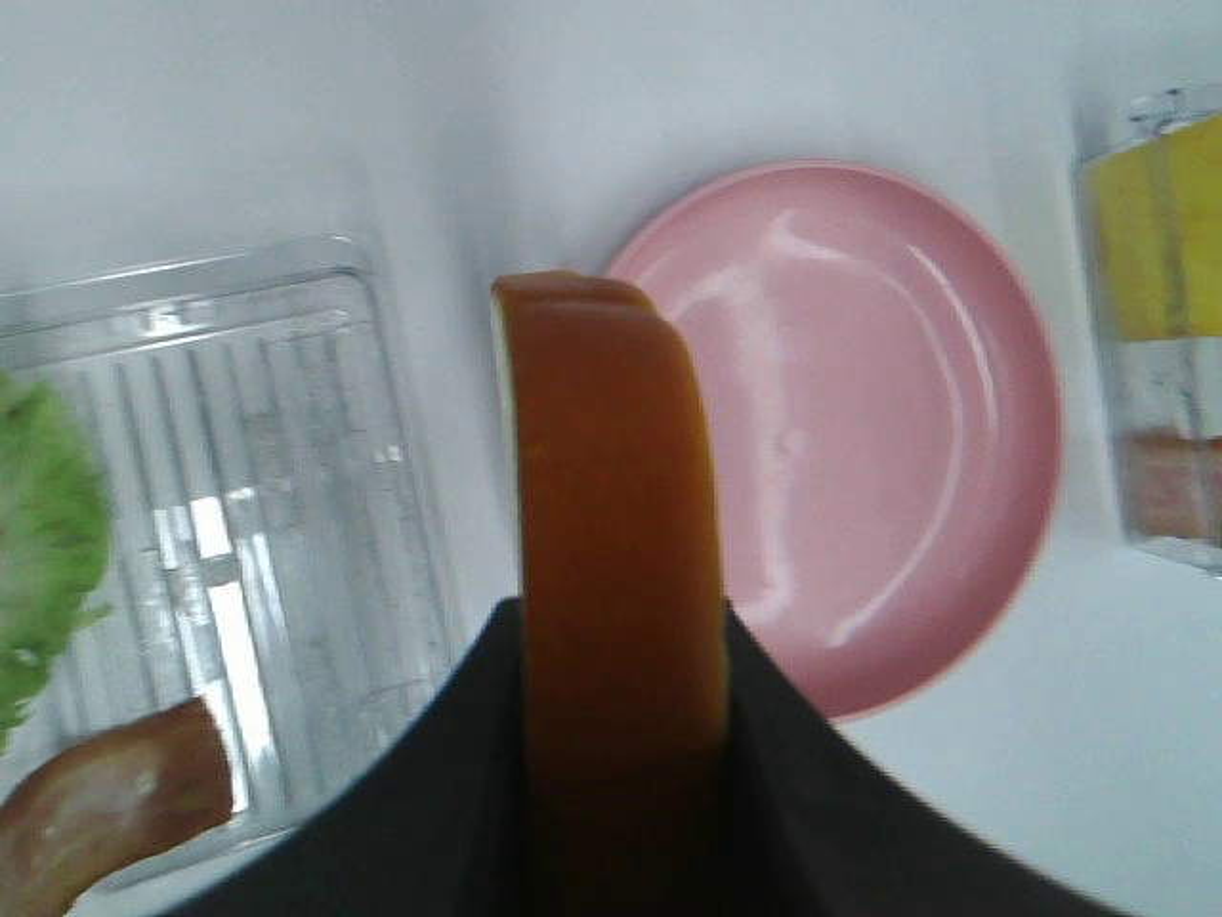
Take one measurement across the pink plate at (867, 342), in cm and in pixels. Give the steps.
Actual span: about 20.2 cm
Edges: (774, 165), (959, 656)
Span in the image = sqrt((959 - 774)^2 + (656 - 165)^2) = 525 px
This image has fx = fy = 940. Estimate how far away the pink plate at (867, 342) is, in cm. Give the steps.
Distance from the camera = focal length * actual span / span in the image = 940 * 20.2 / 525 = 36.2 cm
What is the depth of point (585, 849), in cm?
8.0
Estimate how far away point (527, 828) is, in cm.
8.4
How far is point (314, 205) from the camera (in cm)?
33.0
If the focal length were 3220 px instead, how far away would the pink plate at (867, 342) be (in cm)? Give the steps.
Distance from the camera = focal length * actual span / span in the image = 3220 * 20.2 / 525 = 123.9 cm
